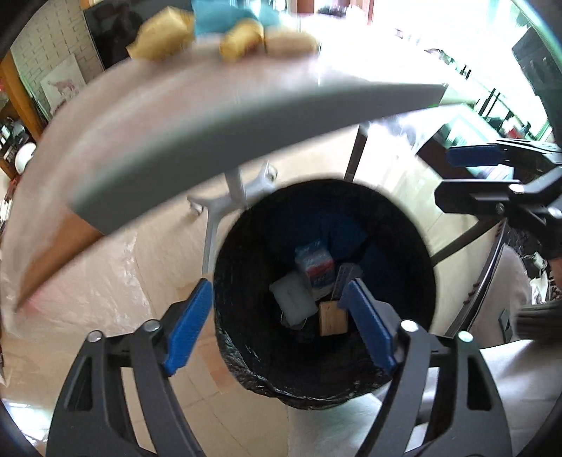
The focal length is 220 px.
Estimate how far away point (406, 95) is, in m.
0.120
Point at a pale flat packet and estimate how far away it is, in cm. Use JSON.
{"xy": [293, 299], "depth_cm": 32.2}
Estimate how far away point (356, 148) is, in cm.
80.7
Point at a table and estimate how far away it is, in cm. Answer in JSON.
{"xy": [196, 141], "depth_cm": 8.6}
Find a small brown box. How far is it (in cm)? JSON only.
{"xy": [331, 317], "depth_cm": 30.9}
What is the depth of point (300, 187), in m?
0.227
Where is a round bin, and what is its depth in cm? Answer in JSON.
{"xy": [322, 291], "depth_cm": 32.5}
